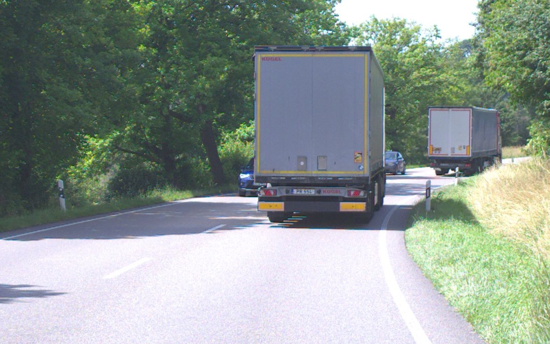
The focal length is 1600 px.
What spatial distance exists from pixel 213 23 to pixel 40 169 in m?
17.8

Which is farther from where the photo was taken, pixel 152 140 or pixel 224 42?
pixel 152 140

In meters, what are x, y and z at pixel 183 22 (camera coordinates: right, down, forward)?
(-3.72, -6.01, 64.98)

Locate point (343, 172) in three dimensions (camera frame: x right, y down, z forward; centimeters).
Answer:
(147, 1, 3419)

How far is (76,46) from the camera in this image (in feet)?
146

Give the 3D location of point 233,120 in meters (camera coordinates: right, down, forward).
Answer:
(-1.95, -2.41, 74.99)

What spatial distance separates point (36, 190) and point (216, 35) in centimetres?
1580

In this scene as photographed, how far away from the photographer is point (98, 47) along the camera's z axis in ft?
158

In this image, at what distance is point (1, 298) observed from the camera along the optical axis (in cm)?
1756

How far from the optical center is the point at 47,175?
4962 cm

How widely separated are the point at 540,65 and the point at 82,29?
1407cm

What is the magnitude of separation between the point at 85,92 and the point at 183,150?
2414cm

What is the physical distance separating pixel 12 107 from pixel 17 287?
81.3ft

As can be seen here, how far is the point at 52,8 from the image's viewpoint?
1523 inches

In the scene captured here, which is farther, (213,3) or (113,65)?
(213,3)

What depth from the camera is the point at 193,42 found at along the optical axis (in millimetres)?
61727

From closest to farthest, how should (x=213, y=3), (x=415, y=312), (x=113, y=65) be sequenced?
(x=415, y=312)
(x=113, y=65)
(x=213, y=3)

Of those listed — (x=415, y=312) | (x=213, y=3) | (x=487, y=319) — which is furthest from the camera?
(x=213, y=3)

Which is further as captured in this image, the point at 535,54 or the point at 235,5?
the point at 235,5

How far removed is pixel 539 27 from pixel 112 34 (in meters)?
12.0

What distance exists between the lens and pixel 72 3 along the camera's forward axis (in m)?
38.4

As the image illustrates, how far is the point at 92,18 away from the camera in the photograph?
146 feet

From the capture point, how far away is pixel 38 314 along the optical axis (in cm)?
1583
